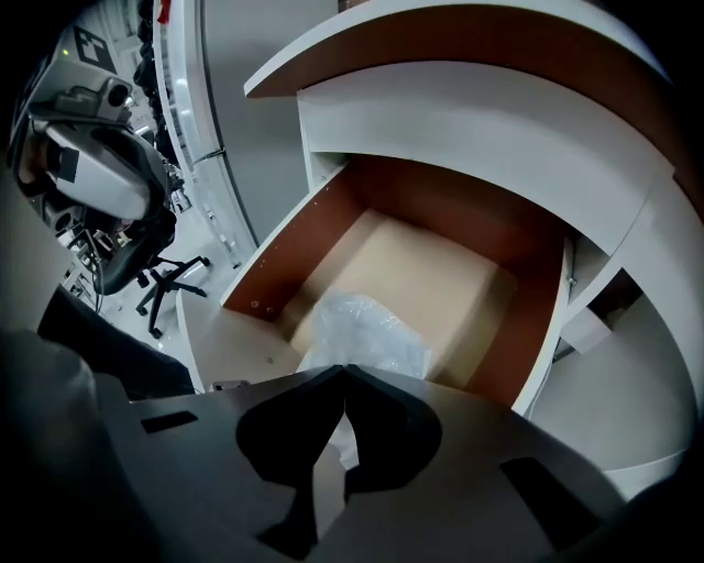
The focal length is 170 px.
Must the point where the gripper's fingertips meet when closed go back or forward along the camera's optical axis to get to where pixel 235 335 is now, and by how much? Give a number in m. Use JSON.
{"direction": "forward", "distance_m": 0.050}

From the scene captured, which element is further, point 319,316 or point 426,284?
point 426,284

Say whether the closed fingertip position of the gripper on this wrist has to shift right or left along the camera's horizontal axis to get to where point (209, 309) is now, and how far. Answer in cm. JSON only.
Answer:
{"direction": "left", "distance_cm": 15.4}

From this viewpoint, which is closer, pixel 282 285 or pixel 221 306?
pixel 221 306

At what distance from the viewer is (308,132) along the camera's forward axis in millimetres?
152

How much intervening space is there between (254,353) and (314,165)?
240 mm

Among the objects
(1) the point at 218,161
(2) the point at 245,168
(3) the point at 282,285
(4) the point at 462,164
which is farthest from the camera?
(2) the point at 245,168

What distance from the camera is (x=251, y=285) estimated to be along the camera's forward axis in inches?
7.87

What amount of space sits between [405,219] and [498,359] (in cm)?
23.3

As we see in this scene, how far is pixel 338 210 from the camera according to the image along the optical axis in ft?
0.810

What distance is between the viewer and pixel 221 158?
1.050ft

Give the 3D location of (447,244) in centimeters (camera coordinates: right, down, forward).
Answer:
(14.5, -5.9, 22.6)

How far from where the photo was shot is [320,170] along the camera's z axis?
201 millimetres

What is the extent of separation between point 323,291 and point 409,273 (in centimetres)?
13.2

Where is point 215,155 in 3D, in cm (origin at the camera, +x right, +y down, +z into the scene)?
(-35.8, -34.0, 30.1)

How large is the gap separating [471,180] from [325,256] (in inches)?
9.18

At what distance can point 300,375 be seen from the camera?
9.0 cm

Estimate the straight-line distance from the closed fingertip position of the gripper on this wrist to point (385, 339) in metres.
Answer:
0.036

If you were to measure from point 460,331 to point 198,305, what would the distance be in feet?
1.011

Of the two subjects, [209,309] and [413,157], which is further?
[209,309]

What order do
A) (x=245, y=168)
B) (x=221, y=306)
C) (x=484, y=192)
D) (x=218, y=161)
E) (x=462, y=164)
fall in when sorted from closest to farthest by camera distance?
(x=462, y=164)
(x=484, y=192)
(x=221, y=306)
(x=218, y=161)
(x=245, y=168)

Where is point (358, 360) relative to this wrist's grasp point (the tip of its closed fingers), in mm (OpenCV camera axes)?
(13, 2, 8)

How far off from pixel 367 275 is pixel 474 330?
162 millimetres

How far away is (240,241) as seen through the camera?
1.680ft

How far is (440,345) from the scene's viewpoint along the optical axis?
182 millimetres

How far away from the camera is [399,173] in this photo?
0.193 m

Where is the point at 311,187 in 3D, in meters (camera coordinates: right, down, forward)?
(-0.054, -0.136, 0.213)
